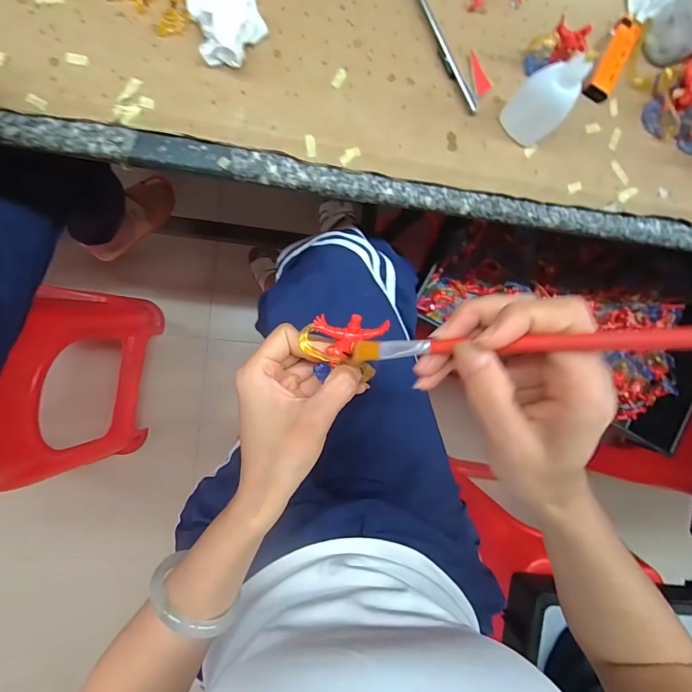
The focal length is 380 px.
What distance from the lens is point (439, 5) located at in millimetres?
342

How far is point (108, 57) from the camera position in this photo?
0.977 ft

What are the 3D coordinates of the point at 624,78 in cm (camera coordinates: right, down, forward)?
(26.8, -25.8, 37.0)

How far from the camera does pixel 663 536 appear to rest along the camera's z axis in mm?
1265

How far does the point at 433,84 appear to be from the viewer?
34.2 cm

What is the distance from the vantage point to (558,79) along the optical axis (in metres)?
0.294

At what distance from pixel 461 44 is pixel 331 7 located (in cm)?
12.1

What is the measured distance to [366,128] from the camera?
0.334m

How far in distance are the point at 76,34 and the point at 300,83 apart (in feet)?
0.594

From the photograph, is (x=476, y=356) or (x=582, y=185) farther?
(x=582, y=185)

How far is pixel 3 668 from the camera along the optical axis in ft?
4.319

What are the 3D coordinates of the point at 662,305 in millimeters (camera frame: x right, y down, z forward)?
(517, -65, 633)

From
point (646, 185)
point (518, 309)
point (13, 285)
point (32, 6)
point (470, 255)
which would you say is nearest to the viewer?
point (518, 309)

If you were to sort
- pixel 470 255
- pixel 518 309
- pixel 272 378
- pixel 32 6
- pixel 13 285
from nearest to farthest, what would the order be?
pixel 518 309 < pixel 272 378 < pixel 32 6 < pixel 13 285 < pixel 470 255

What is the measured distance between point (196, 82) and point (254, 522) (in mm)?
343

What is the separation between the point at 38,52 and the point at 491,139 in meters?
0.384

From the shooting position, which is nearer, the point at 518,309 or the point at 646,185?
the point at 518,309

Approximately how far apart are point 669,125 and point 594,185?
0.091 metres

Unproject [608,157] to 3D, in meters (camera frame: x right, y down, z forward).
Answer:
(0.253, -0.182, 0.371)

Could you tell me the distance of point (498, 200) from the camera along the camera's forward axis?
0.362m

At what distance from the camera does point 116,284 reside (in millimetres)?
1136

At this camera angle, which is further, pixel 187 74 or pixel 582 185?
pixel 582 185

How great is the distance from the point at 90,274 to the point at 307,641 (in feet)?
3.998
